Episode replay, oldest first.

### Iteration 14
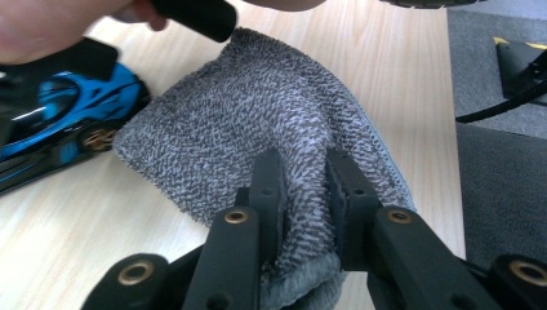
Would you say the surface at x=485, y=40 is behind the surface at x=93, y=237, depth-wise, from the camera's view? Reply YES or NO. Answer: YES.

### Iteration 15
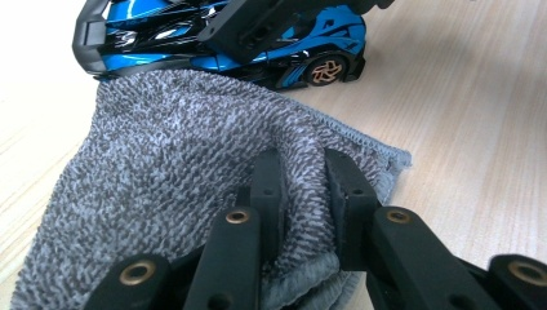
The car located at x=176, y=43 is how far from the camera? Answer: 13.5 cm.
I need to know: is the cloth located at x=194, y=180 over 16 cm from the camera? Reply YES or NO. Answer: NO.
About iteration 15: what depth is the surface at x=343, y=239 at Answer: 7.5 cm.
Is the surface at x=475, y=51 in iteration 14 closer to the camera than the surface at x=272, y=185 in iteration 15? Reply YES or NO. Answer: NO.

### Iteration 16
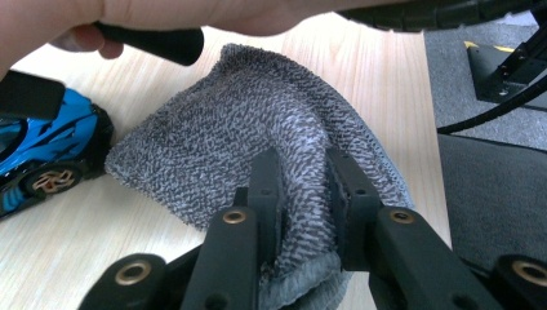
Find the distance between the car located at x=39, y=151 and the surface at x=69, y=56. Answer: 10.0 cm.

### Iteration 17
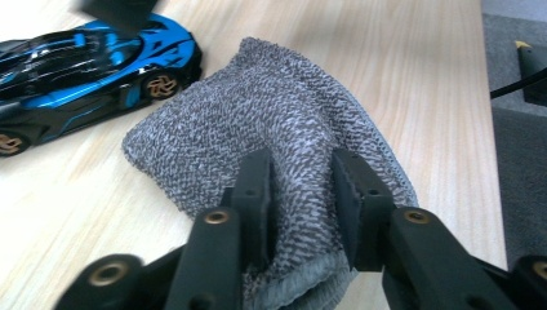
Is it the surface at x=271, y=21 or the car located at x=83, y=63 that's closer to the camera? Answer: The car located at x=83, y=63.
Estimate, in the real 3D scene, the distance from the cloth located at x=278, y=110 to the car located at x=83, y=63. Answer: 12.5 cm.

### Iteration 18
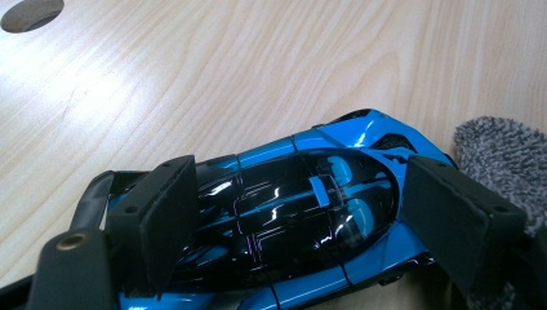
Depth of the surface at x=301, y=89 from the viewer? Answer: 16.4 cm.
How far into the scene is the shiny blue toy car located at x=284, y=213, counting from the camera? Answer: 9.4 cm.
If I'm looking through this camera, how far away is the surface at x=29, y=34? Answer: 21.3 cm.
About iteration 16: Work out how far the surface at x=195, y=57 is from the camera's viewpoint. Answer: 14.6 cm.
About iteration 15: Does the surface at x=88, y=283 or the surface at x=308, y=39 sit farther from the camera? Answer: The surface at x=308, y=39.
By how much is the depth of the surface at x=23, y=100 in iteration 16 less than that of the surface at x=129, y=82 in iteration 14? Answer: 6.6 cm.
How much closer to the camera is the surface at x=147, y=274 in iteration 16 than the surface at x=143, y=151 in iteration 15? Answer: 3.3 cm.
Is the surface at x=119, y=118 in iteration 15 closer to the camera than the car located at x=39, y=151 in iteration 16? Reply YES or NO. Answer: YES.
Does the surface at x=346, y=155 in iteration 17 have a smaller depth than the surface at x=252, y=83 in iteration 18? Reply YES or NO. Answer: YES.
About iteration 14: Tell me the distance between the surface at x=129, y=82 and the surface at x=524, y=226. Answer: 30.1 cm.
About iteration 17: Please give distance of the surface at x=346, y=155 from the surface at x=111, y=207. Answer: 12.5 cm.
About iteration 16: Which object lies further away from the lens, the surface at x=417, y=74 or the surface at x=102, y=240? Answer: The surface at x=417, y=74.
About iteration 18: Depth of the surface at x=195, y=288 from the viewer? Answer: 8.8 cm.
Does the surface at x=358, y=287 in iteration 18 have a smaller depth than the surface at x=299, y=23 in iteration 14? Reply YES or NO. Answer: YES.
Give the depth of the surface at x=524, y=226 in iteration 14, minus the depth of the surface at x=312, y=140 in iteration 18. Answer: 9.5 cm.
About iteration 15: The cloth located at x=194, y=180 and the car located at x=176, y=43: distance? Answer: 8.2 cm.
